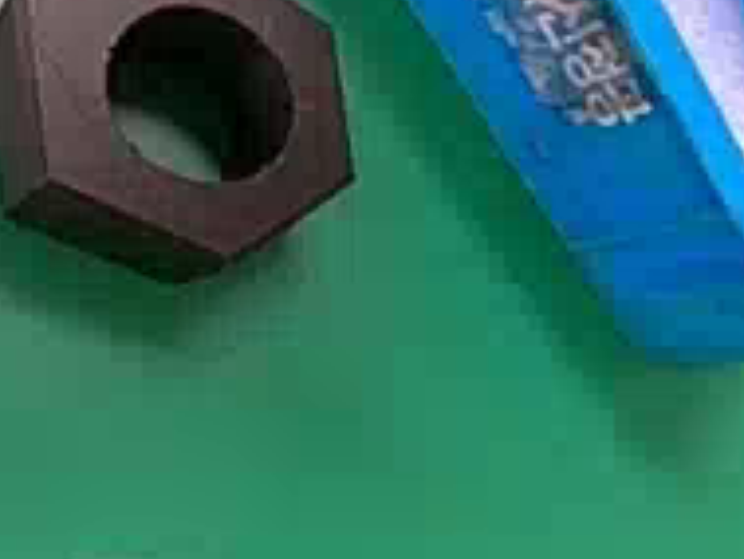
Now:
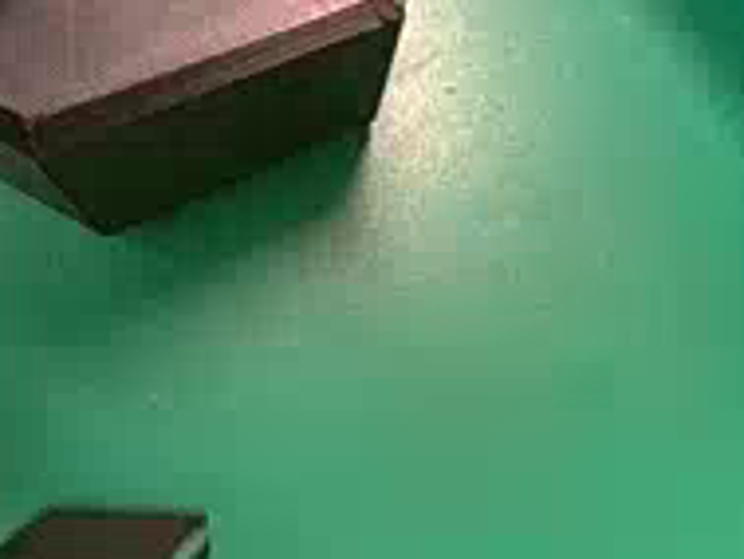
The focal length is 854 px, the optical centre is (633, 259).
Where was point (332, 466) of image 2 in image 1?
[221, 388]
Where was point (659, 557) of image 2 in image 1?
[396, 427]
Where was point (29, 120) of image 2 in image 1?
[136, 233]
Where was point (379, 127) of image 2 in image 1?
hidden
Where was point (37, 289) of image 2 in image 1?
[50, 299]
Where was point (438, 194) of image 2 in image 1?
hidden
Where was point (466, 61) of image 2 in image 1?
hidden
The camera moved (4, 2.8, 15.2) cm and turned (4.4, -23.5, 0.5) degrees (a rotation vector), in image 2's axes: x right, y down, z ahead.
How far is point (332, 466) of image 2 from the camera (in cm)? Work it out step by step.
Match in image 1: (221, 388)
Lens distortion: small
Without the rotation = (221, 388) rotated by (-4.4, 23.5, -0.5) degrees = (598, 442)
Disparity in x = 598 - 332 = 266 px
Pixels from centre = 598 - 633 = -35 px
Depth = (focal length × move right - pixels from centre × move ahead) / disparity = (854 × 4 - (-35) × 15.2) / 266 = (3416 - (-532)) / 266 = 3948 / 266 = 14.8 cm
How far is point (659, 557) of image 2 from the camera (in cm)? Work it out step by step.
Match in image 1: (396, 427)
Lens distortion: small
Without the rotation = (396, 427) rotated by (-4.4, 23.5, -0.5) degrees = (754, 492)
Disparity in x = 754 - 659 = 95 px
Pixels from centre = 754 - 633 = 121 px
Depth = (focal length × move right - pixels from centre × move ahead) / disparity = (854 × 4 - 121 × 15.2) / 95 = (3416 - 1839.2) / 95 = 1576.8 / 95 = 16.6 cm
